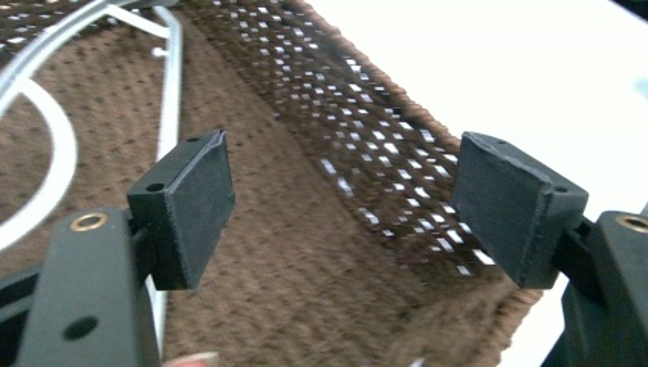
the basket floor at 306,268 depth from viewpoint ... 0.23 m
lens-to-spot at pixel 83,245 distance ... 0.06 m
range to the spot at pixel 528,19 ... 0.42 m
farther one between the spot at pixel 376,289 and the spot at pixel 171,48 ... The spot at pixel 171,48
